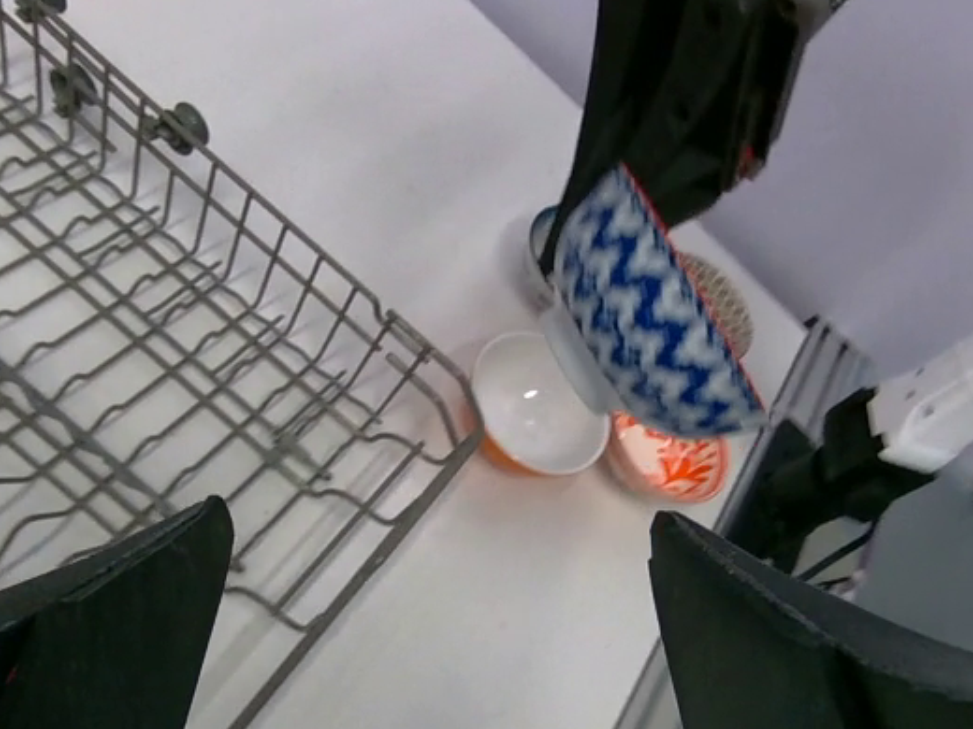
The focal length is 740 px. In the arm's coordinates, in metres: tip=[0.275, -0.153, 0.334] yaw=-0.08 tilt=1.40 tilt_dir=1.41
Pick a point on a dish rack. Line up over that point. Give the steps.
Dish rack: at (115, 343)
Going straight down, the gripper lands at: (213, 720)
Gap right in the image ≈ -0.102 m
Gap up in the image ≈ 0.222 m
Image right, in the arm's axes = (cos(yaw), sin(yaw)) = (cos(-0.08), sin(-0.08)) = (0.997, -0.080)
Image up, in the arm's axes = (-sin(yaw), cos(yaw)) = (0.080, 0.997)
Move = gap right · image right + gap up · image up = -0.102 · (0.997, -0.080) + 0.222 · (0.080, 0.997) = (-0.084, 0.229) m
Goal = tip + move = (0.275, -0.153) + (-0.084, 0.229) = (0.191, 0.076) m
Length of the move = √((-0.084)² + 0.229²) = 0.244 m
Lined up already (within 0.02 m)? 0.244 ≥ 0.02, so no
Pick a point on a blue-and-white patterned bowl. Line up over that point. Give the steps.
Blue-and-white patterned bowl: at (638, 343)
Going straight down, the gripper lands at: (213, 720)
Gap right in the image ≈ 0.083 m
Gap up in the image ≈ 0.091 m
Image right, in the arm's axes = (cos(yaw), sin(yaw)) = (cos(-0.08), sin(-0.08)) = (0.997, -0.080)
Image up, in the arm's axes = (-sin(yaw), cos(yaw)) = (0.080, 0.997)
Move = gap right · image right + gap up · image up = 0.083 · (0.997, -0.080) + 0.091 · (0.080, 0.997) = (0.090, 0.084) m
Goal = tip + move = (0.275, -0.153) + (0.090, 0.084) = (0.365, -0.069) m
Length of the move = √(0.090² + 0.084²) = 0.123 m
Lined up already (within 0.02 m)? 0.123 ≥ 0.02, so no
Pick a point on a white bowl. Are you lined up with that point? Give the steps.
White bowl: at (541, 430)
Going straight down, the gripper lands at: (213, 720)
Gap right in the image ≈ 0.212 m
Gap up in the image ≈ 0.232 m
Image right, in the arm's axes = (cos(yaw), sin(yaw)) = (cos(-0.08), sin(-0.08)) = (0.997, -0.080)
Image up, in the arm's axes = (-sin(yaw), cos(yaw)) = (0.080, 0.997)
Move = gap right · image right + gap up · image up = 0.212 · (0.997, -0.080) + 0.232 · (0.080, 0.997) = (0.230, 0.214) m
Goal = tip + move = (0.275, -0.153) + (0.230, 0.214) = (0.505, 0.061) m
Length of the move = √(0.230² + 0.214²) = 0.314 m
Lined up (within 0.02 m)? 0.314 ≥ 0.02, so no
